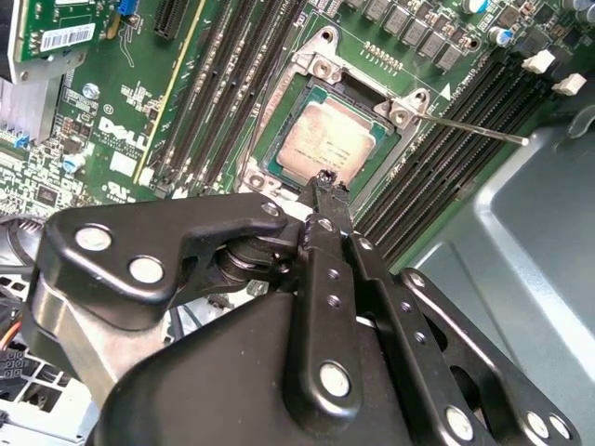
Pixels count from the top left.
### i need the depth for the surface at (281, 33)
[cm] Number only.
17.2

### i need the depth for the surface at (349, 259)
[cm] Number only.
12.2

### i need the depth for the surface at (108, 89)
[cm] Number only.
18.9

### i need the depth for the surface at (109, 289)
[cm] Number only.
6.3

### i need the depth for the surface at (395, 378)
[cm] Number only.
7.9

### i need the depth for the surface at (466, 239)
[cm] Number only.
20.7

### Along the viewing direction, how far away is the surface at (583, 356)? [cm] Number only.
12.8

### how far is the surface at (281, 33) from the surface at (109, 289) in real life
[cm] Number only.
15.0

